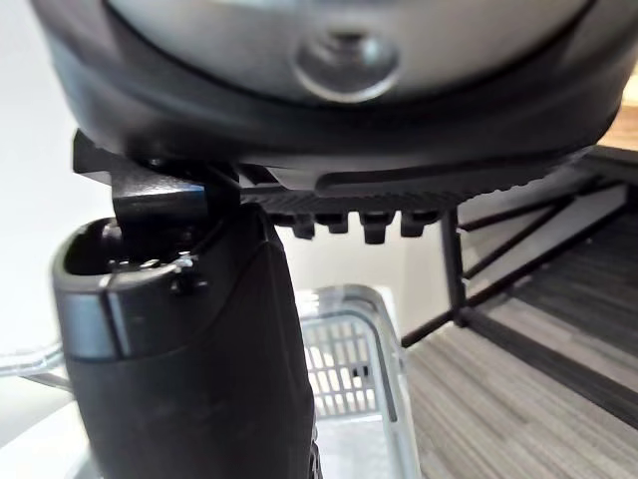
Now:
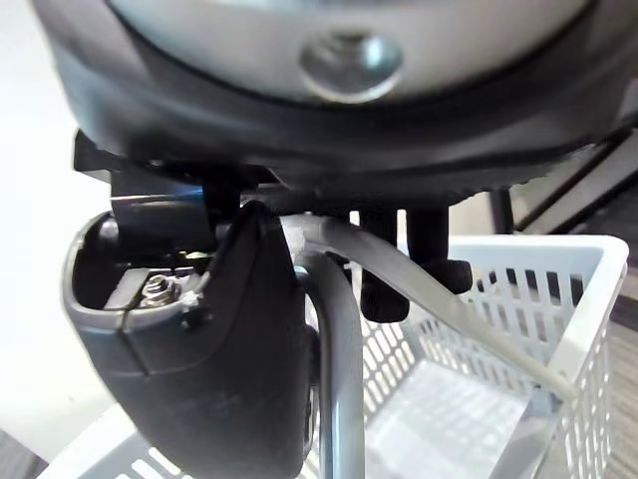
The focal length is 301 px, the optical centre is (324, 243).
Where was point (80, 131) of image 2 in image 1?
on the gripper
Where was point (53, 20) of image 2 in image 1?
on the gripper
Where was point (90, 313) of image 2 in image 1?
on the gripper
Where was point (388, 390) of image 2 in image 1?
hidden
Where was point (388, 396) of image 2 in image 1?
hidden
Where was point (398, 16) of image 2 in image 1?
on the gripper
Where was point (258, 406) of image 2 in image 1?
on the gripper
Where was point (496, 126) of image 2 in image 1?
on the gripper
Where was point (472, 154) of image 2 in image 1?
on the gripper
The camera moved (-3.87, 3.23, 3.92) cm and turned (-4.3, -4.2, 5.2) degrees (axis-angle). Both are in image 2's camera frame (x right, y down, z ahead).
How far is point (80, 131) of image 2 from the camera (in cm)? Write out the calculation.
Same point in image 1: it moves with the camera, so can't triangulate
Depth by eye ≈ 6.1 cm
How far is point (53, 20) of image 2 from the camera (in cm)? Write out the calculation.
Same point in image 1: it moves with the camera, so can't triangulate
Depth by eye ≈ 4.3 cm
